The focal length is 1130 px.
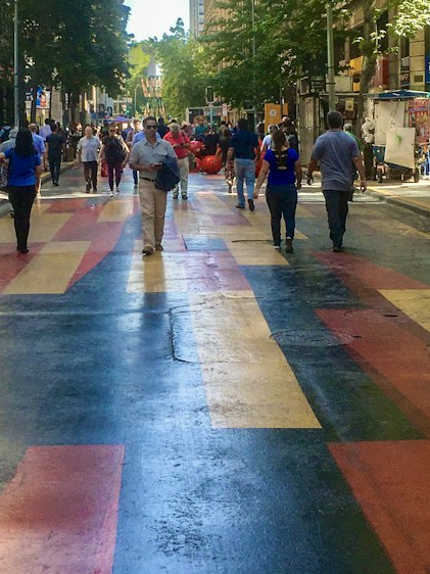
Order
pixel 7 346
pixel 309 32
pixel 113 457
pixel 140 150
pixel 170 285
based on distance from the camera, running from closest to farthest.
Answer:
1. pixel 113 457
2. pixel 7 346
3. pixel 170 285
4. pixel 140 150
5. pixel 309 32

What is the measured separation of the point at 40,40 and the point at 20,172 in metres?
29.5

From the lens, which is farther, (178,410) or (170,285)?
(170,285)

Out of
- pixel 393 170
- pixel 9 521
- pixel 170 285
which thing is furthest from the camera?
pixel 393 170

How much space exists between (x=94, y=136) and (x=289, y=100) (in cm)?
2868

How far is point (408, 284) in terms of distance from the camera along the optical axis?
1193cm

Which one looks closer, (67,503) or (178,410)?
(67,503)

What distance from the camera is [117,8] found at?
46.5 m

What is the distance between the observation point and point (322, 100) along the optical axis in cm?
3802

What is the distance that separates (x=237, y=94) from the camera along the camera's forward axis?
142ft

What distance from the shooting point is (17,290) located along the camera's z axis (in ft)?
38.3

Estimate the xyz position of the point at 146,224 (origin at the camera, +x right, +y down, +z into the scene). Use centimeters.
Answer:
(-88, -81, 1450)

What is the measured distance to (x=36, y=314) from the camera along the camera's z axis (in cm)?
1018

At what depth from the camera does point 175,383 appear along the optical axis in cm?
743

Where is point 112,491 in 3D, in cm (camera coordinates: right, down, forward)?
(-47, 93, 526)

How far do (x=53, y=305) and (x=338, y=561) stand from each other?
6551mm

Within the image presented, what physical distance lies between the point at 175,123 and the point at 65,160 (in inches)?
901

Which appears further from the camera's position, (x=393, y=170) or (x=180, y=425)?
(x=393, y=170)

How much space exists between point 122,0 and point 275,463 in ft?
150

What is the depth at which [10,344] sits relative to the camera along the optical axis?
28.9ft

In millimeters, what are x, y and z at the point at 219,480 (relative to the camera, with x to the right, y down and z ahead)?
(16, 902, 5453)

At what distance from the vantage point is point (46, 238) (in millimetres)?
16881

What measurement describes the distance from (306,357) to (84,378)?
1650mm
